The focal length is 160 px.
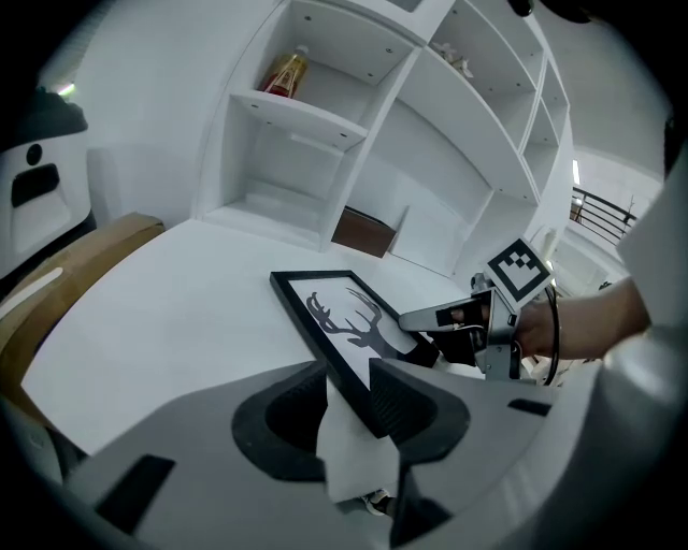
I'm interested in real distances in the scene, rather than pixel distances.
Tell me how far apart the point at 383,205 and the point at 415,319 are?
0.48 meters

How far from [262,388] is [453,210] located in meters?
0.82

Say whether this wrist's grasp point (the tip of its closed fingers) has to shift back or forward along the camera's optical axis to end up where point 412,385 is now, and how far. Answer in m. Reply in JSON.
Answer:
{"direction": "back", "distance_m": 0.044}

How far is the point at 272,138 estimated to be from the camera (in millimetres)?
361

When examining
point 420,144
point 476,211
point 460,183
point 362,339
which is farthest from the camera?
point 476,211

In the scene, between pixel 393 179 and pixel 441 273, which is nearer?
pixel 393 179

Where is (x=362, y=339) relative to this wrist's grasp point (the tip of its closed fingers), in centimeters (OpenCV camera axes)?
(1.1, 1.6, 6.3)

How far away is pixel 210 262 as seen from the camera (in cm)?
17.6

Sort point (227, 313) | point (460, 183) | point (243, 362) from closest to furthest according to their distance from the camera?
point (243, 362), point (227, 313), point (460, 183)

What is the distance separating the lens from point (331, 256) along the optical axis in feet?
1.16

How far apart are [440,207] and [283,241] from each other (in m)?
0.63

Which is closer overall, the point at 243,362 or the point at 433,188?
the point at 243,362

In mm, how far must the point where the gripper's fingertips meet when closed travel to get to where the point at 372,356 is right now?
59

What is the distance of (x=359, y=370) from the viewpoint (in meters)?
0.14

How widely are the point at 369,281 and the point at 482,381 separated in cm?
27.5

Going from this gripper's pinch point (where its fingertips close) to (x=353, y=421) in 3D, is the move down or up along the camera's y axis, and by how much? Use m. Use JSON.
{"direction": "down", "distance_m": 0.058}

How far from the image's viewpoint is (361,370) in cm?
13.7

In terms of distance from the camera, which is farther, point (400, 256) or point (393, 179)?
point (400, 256)

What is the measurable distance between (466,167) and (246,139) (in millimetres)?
781

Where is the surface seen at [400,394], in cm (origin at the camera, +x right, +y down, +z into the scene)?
(2.8, 6.1, 7.1)

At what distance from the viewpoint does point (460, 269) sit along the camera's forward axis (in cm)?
71.5

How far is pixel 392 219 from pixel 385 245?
0.17 m

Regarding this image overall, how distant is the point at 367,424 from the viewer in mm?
98

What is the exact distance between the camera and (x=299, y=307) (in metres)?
0.17

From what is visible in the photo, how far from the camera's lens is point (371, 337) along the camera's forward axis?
181 mm

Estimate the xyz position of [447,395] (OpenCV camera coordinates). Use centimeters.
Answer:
(4.1, 4.8, 5.0)

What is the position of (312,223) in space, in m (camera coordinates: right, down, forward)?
(-0.097, -0.154, 0.444)
